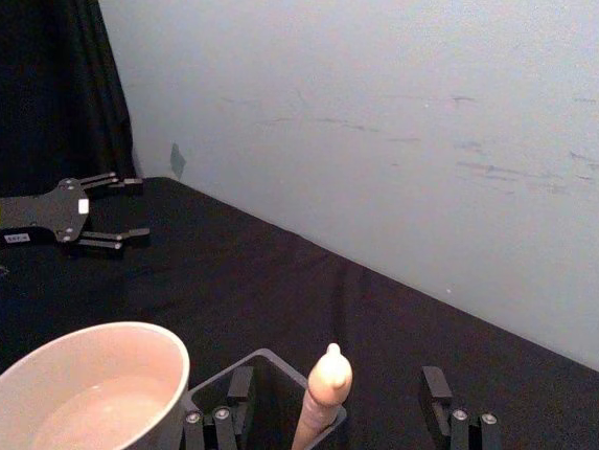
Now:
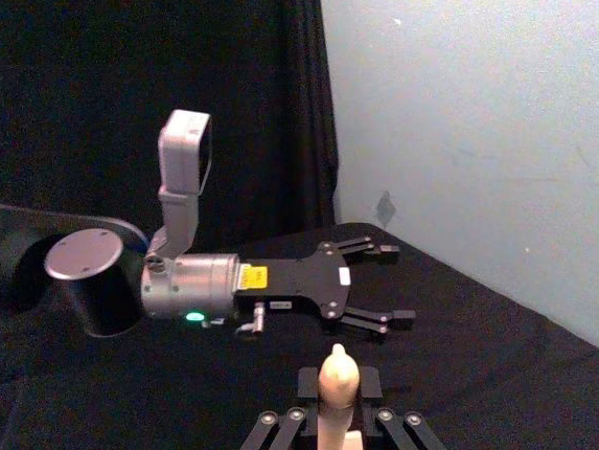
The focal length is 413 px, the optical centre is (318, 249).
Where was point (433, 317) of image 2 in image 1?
[207, 247]
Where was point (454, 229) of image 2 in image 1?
[231, 172]
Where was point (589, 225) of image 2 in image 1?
[314, 154]
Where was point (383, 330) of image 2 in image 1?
[117, 246]
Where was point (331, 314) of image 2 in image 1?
[67, 238]
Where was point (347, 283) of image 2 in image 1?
[86, 211]
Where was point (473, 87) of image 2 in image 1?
[223, 38]
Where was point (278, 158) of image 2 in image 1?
[59, 114]
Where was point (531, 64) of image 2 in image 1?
[259, 18]
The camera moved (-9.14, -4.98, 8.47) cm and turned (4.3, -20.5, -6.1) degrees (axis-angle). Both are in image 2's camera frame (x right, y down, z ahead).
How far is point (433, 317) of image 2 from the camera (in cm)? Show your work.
In image 1: (207, 247)
Lens distortion: small
With the camera's turn undone = (207, 247) rotated by (-4.3, 20.5, 6.1) degrees = (356, 274)
Parallax in x = 356 - 433 = -77 px
Pixels from centre = 356 - 318 = 38 px
Depth = (focal length × move right - pixels from centre × move ahead) / parallax = (413 × (-9.14) - 38 × 8.47) / (-77) = (-3774.82 - 321.86) / (-77) = -4096.68 / (-77) = 53.2 cm
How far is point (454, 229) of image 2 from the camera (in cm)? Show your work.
In image 1: (231, 172)
Lens distortion: small
With the camera's turn undone = (231, 172) rotated by (-4.3, 20.5, 6.1) degrees = (387, 204)
Parallax in x = 387 - 454 = -67 px
Pixels from centre = 387 - 318 = 69 px
Depth = (focal length × move right - pixels from centre × move ahead) / parallax = (413 × (-9.14) - 69 × 8.47) / (-67) = (-3774.82 - 584.43) / (-67) = -4359.25 / (-67) = 65.1 cm
